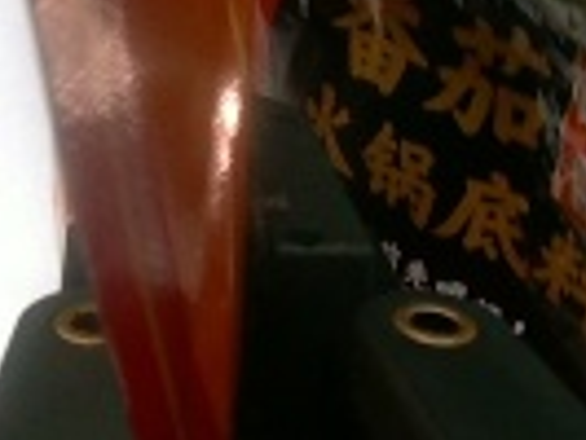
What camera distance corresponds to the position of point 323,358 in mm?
81

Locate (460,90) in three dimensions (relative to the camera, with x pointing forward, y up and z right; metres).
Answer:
(0.182, 0.024, 0.030)

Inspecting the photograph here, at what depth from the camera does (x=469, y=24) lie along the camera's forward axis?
0.570ft

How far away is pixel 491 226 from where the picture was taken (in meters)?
0.190

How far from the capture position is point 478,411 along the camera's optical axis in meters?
0.068

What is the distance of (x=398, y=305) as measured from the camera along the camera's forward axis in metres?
0.079

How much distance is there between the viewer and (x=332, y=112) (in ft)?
0.681

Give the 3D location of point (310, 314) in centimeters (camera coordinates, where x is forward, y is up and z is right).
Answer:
(7.9, -0.7, 0.1)

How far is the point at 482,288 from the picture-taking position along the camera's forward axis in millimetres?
198

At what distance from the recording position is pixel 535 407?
69mm

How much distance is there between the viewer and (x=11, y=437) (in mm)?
62

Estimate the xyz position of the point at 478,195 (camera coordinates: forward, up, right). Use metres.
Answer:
(0.189, 0.005, 0.034)
